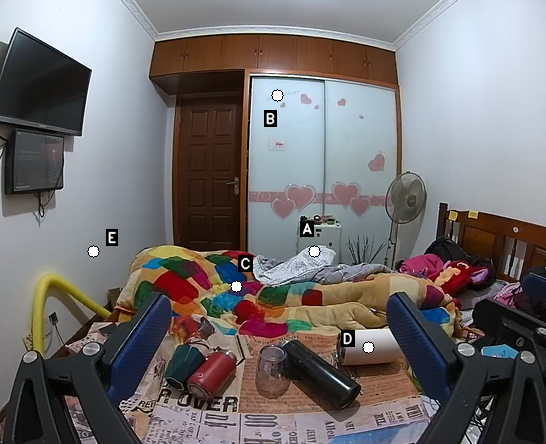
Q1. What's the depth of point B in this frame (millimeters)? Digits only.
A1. 2251

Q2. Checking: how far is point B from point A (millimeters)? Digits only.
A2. 1636

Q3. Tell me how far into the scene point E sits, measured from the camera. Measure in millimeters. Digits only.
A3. 1484

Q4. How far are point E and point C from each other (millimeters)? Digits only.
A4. 1167

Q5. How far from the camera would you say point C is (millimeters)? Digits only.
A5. 1117

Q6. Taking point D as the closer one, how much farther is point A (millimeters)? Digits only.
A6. 894

